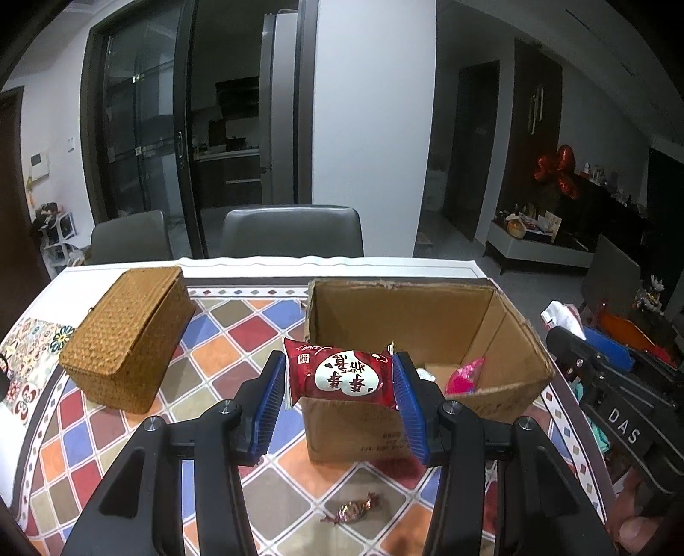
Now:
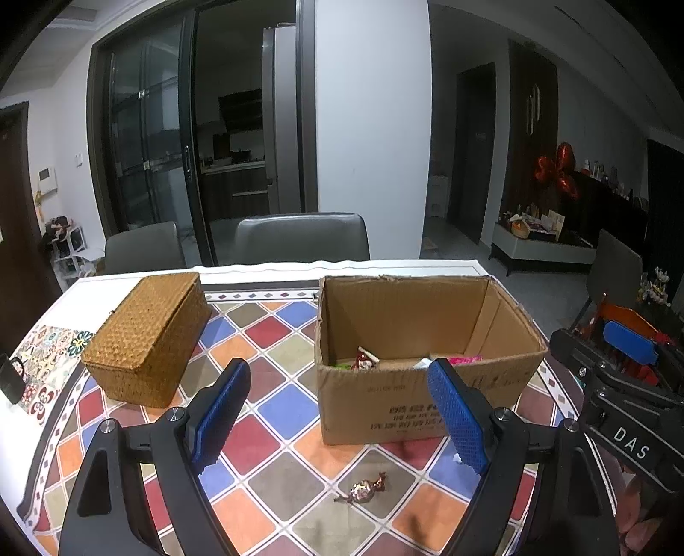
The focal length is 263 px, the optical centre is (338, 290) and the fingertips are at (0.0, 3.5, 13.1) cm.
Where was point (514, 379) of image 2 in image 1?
[516, 403]
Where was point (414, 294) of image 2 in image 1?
[412, 302]
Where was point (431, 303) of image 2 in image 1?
[430, 312]
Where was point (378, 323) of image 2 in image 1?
[371, 331]
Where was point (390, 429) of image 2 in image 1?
[382, 451]
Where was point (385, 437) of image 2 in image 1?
[376, 456]
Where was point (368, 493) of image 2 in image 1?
[356, 514]
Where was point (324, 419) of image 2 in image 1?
[311, 438]
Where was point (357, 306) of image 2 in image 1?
[349, 311]
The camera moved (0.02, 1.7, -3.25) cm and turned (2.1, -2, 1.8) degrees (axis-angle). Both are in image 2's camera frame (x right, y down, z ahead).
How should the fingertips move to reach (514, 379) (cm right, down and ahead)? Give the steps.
In image 1: (516, 403)
Lens distortion: too large to triangulate
Depth ≈ 20.6 cm
Right of the camera ≈ 17.3 cm
Down from the camera ≈ 8.7 cm
Offset = (right, down, depth) - fingertips = (17.3, 8.7, 20.6) - (0.0, 3.5, 13.1) = (17.3, 5.2, 7.5) cm
Would the fingertips close on that exact spot? no
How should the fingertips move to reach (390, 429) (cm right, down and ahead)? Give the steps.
In image 1: (382, 451)
Lens distortion: too large to triangulate
Depth ≈ 24.7 cm
Right of the camera ≈ 5.5 cm
Down from the camera ≈ 14.6 cm
Offset = (right, down, depth) - fingertips = (5.5, 14.6, 24.7) - (0.0, 3.5, 13.1) = (5.5, 11.1, 11.6) cm
Would the fingertips close on that exact spot? no
